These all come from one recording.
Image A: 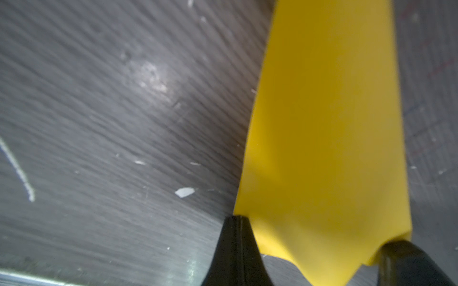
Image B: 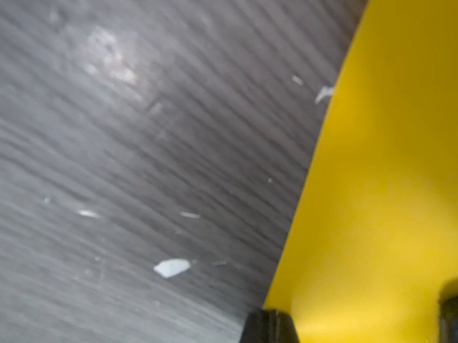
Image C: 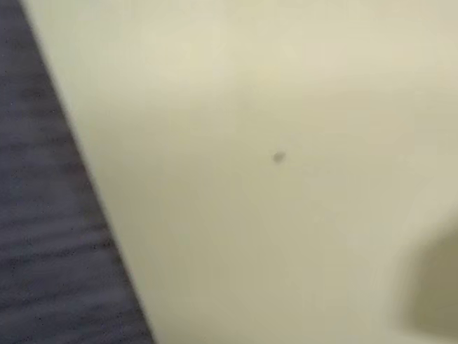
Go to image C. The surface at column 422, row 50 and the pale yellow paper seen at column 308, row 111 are 1.8 cm apart.
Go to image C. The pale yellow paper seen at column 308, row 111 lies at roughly 6.5 cm from the camera.
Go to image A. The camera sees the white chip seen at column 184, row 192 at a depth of 8.0 cm.
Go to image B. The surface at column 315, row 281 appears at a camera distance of 7.9 cm.
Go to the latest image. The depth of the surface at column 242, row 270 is 7.3 cm.
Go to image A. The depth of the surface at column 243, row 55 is 4.9 cm.
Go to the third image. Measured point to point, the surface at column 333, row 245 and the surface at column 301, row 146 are 1.8 cm apart.
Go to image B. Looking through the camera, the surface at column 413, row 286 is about 7.6 cm away.
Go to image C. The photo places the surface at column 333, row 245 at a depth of 7.5 cm.
